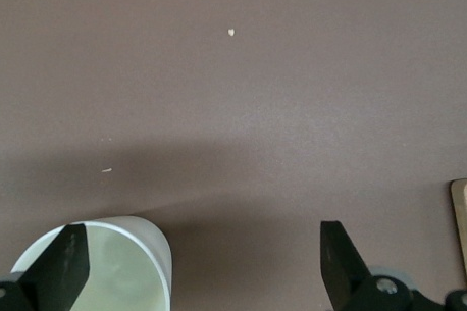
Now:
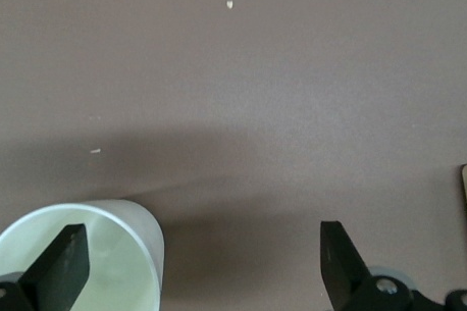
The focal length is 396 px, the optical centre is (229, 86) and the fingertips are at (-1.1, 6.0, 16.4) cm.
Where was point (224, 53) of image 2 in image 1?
[226, 77]
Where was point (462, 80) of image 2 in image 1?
[449, 100]
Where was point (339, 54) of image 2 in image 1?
[333, 77]
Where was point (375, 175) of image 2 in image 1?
[369, 191]
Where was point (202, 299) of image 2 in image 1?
[209, 310]
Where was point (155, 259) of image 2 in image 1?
[164, 271]
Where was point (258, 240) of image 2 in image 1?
[260, 253]
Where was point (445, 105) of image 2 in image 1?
[433, 125]
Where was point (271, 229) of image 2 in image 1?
[273, 244]
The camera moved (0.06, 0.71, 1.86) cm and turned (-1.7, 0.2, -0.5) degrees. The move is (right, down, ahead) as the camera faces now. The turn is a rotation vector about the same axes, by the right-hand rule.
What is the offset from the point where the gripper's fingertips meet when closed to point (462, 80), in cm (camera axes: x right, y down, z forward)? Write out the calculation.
Match in image 1: (449, 100)
Lens distortion: small
Corrected for the turn = (449, 100) rotated by (1.7, -0.2, 0.5) degrees = (447, 90)
Shift in x = 447 − 462 = -15 px
Pixels from centre = 447 − 229 = 218 px
Depth = (focal length × move right − pixels from centre × move ahead) / shift = (396 × 0.06 − 218 × 1.86) / (-15) = (23.76 − 405.48) / (-15) = -381.72 / (-15) = 25.4 cm
Right of the camera ≈ 15.1 cm
Down from the camera ≈ -0.4 cm
Offset = (right, down, depth) − fingertips = (15.1, -0.4, 25.4) − (-1.1, 6.0, 16.4) = (16.2, -6.4, 9.0) cm
Would the fingertips close on that exact spot? no
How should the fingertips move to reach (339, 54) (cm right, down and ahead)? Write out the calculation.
Match in image 1: (333, 77)
Lens distortion: small
Corrected for the turn = (333, 77) rotated by (1.7, -0.2, 0.5) degrees = (332, 66)
Shift in y = 66 − 54 = 12 px
Pixels from centre = 66 − 86 = -20 px
Depth = (focal length × move down − pixels from centre × move ahead) / shift = (396 × 0.71 − (-20) × 1.86) / 12 = (281.16 − (-37.2)) / 12 = 318.36 / 12 = 26.5 cm
Right of the camera = (x − centre x) × depth / focal length = (339 − 229) × 26.5 / 396 = 7.4 cm
Down from the camera = (y − centre y) × depth / focal length = (54 − 86) × 26.5 / 396 = -2.1 cm
Offset = (right, down, depth) − fingertips = (7.4, -2.1, 26.5) − (-1.1, 6.0, 16.4) = (8.5, -8.1, 10.1) cm
Would the fingertips close on that exact spot? no
